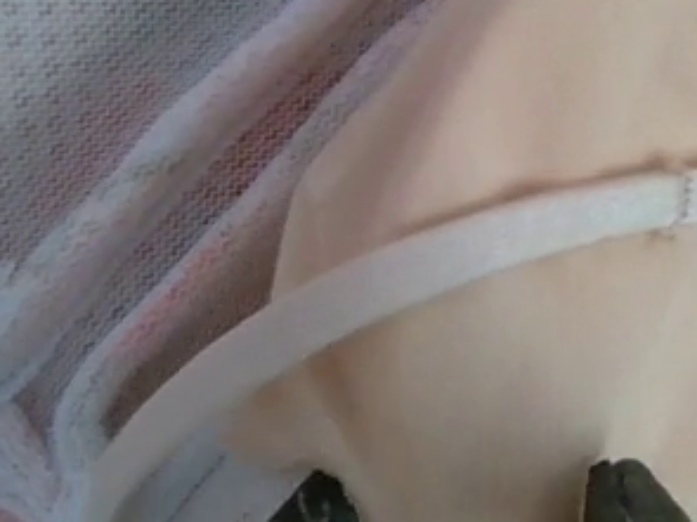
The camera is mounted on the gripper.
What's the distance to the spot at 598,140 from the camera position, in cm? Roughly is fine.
roughly 10 cm
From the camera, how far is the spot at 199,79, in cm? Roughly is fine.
roughly 11 cm
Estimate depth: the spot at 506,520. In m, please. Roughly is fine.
roughly 0.10 m
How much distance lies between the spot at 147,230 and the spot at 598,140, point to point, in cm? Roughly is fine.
roughly 5 cm
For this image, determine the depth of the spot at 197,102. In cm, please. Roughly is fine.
roughly 11 cm
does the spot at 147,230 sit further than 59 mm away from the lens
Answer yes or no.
yes
